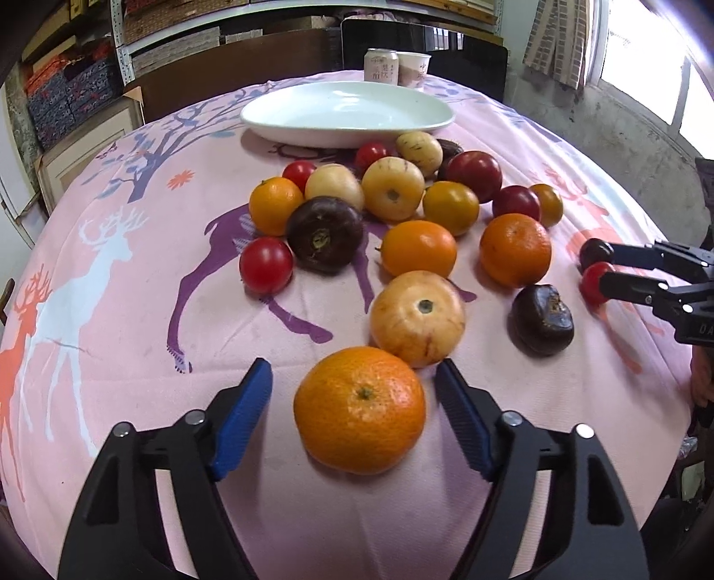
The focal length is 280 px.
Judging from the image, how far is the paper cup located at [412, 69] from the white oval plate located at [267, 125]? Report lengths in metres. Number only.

0.381

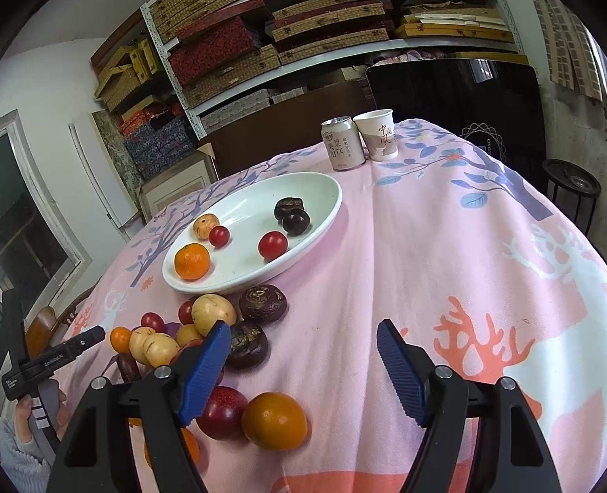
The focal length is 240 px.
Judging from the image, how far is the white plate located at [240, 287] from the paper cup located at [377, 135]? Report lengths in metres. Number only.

0.327

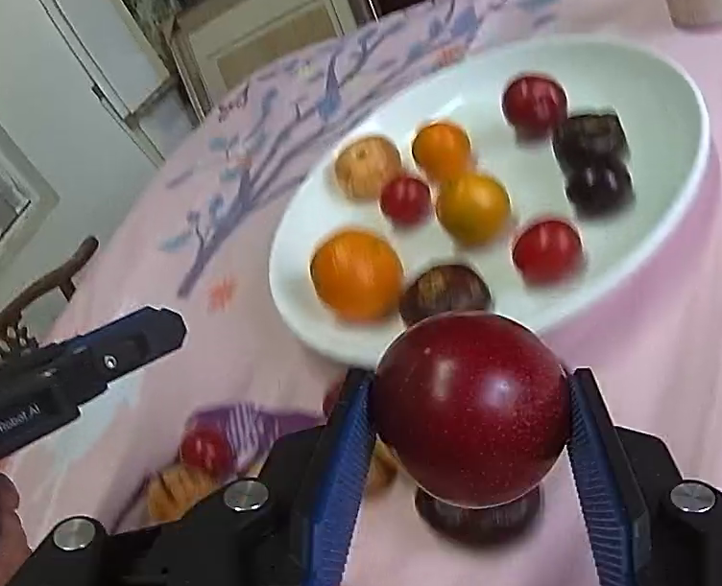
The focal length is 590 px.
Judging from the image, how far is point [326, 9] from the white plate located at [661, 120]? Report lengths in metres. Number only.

1.138

